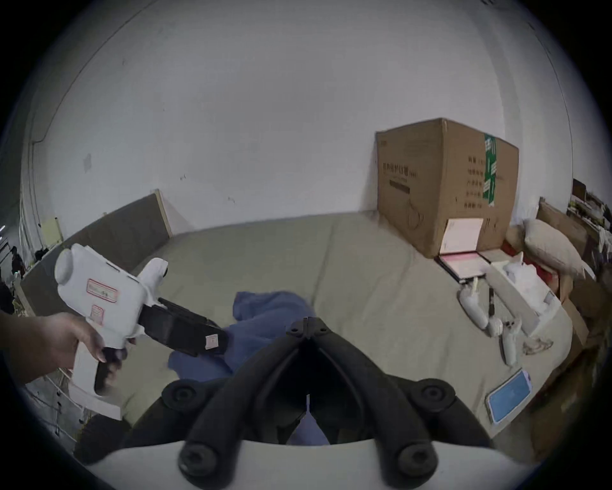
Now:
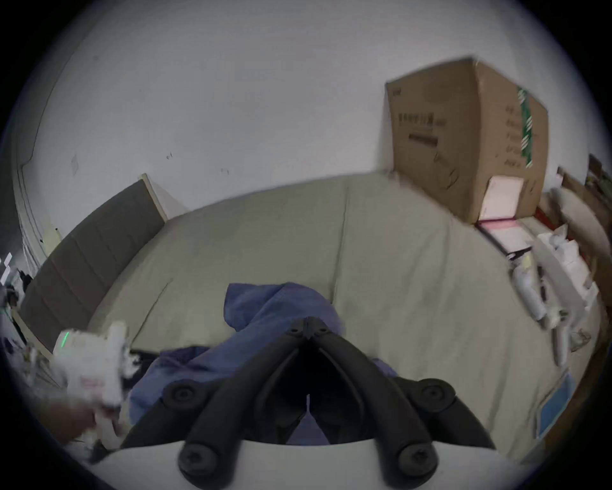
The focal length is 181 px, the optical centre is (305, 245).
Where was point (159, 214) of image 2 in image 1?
[166, 228]
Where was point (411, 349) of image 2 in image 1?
[366, 339]
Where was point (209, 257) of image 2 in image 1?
[218, 271]
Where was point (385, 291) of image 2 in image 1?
[351, 301]
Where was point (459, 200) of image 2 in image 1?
[423, 238]
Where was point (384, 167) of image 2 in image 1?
[368, 207]
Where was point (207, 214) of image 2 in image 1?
[212, 235]
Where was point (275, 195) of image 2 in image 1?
[273, 226]
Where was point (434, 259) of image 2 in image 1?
[392, 283]
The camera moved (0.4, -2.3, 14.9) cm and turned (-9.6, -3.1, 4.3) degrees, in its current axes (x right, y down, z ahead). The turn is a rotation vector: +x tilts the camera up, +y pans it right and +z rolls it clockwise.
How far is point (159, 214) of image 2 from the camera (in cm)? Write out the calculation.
Match in image 1: (166, 228)
Lens distortion: too large to triangulate
Depth ≈ 97.1 cm
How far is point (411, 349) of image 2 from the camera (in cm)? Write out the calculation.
Match in image 1: (366, 339)
Lens distortion: too large to triangulate
Depth ≈ 20.8 cm
